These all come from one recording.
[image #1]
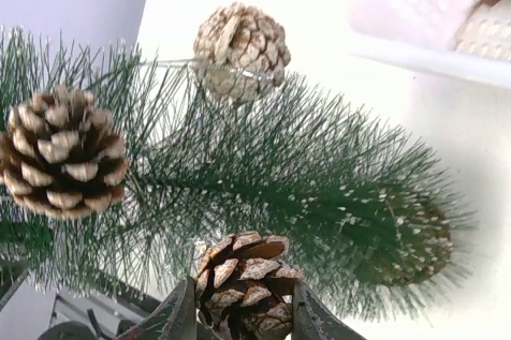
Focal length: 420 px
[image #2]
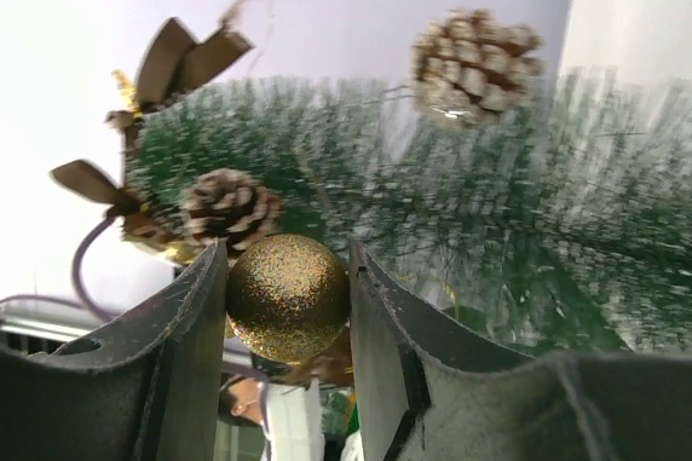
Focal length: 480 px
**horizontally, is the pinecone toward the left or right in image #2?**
right

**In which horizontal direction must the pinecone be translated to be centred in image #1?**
right

